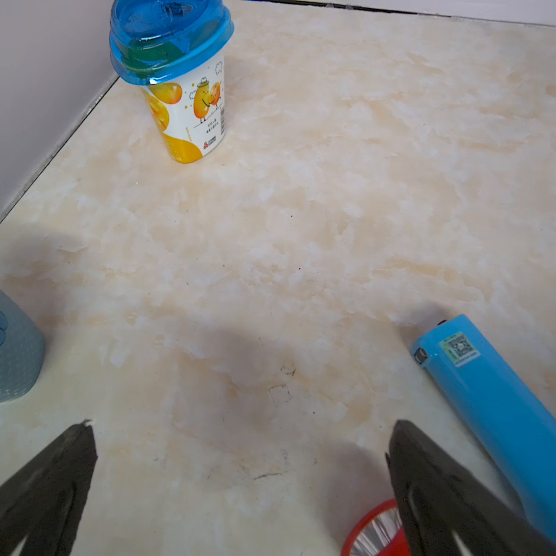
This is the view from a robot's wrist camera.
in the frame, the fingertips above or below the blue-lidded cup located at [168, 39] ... below
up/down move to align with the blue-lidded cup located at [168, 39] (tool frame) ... up: 123 mm
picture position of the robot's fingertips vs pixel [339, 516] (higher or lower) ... higher
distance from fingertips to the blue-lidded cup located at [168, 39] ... 237 mm
